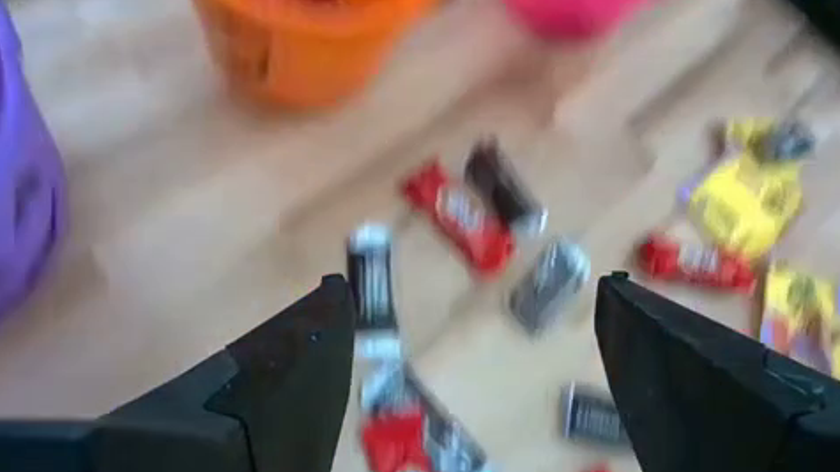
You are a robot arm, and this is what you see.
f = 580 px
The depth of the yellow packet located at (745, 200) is 45 cm.
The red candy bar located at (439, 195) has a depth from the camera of 38 cm.
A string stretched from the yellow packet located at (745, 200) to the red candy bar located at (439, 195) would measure 25 cm.
